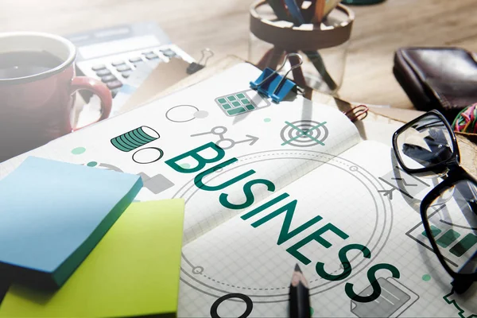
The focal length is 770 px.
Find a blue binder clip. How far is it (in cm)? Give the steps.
Position in the image: (276, 81)
Edges: (261, 93), (302, 60)
Span in pixels = √((302 - 261)² + (93 - 60)²) = 53 px
Physical span ≈ 4.5 cm
Distance from the camera = focal length · physical span / span in pixels = 770 · 4.5 / 53 = 65.4 cm
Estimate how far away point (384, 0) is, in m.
0.96
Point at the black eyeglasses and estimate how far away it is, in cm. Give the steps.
Position in the image: (447, 195)
Edges: (420, 117), (469, 285)
Span in pixels = √((469 - 420)² + (285 - 117)²) = 175 px
Physical span ≈ 12.6 cm
Distance from the camera = focal length · physical span / span in pixels = 770 · 12.6 / 175 = 55.4 cm
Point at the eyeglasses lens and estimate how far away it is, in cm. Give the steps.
Position in the image: (425, 143)
Edges: (401, 157), (447, 130)
Span in pixels = √((447 - 401)² + (157 - 130)²) = 53 px
Physical span ≈ 4.3 cm
Distance from the camera = focal length · physical span / span in pixels = 770 · 4.3 / 53 = 62.5 cm
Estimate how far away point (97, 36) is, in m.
0.80
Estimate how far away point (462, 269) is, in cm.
50.2
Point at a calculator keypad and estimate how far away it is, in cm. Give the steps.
Position in the image: (128, 64)
Edges: (85, 75), (184, 52)
Span in pixels = √((184 - 85)² + (75 - 52)²) = 102 px
Physical span ≈ 9.6 cm
Distance from the camera = focal length · physical span / span in pixels = 770 · 9.6 / 102 = 72.5 cm
